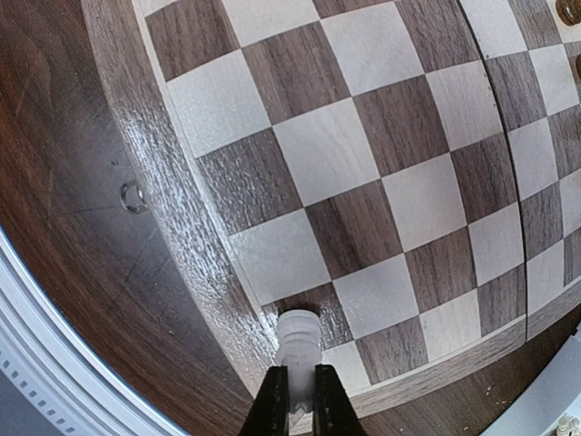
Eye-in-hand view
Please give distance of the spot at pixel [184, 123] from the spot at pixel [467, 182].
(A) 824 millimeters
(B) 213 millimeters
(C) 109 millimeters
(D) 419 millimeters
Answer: (C) 109 millimeters
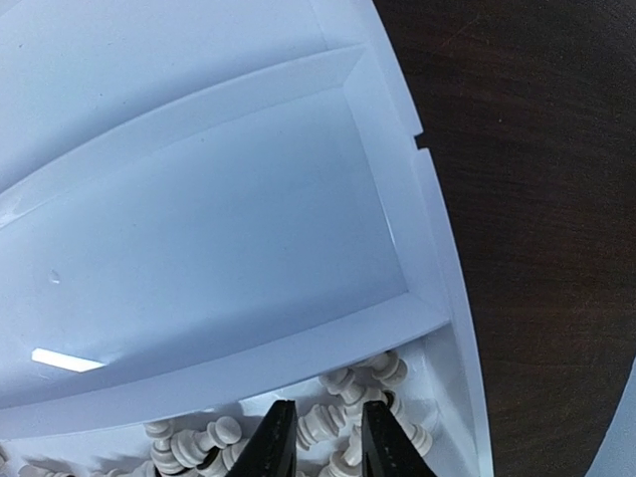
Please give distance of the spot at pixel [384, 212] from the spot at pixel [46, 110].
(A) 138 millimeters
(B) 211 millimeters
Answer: (A) 138 millimeters
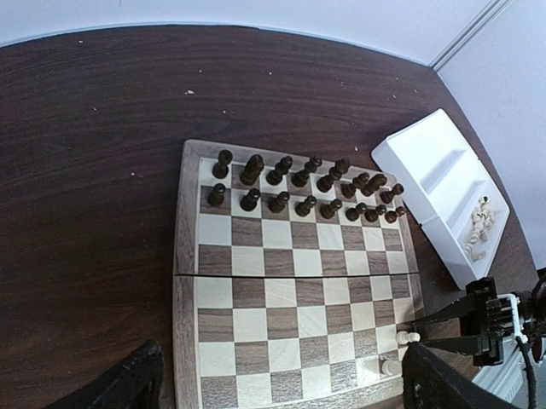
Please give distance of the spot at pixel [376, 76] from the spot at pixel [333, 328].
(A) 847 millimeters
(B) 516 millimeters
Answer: (B) 516 millimeters
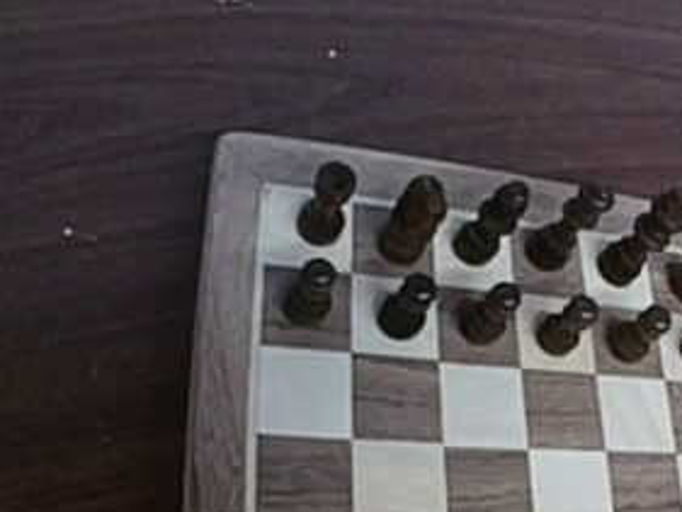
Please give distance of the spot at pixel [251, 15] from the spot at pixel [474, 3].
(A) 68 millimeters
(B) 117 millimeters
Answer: (B) 117 millimeters
